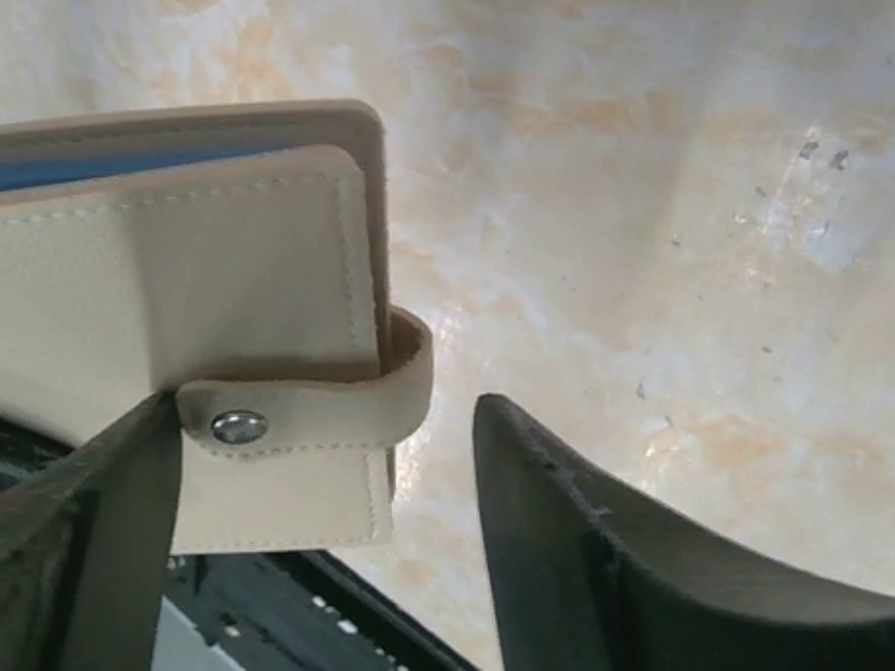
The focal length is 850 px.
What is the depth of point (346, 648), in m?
0.426
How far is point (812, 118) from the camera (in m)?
0.188
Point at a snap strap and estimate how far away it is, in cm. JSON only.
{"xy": [250, 420], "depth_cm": 13.9}
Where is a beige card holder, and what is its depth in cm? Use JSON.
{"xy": [182, 279], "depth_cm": 11.9}
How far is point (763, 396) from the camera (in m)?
0.225
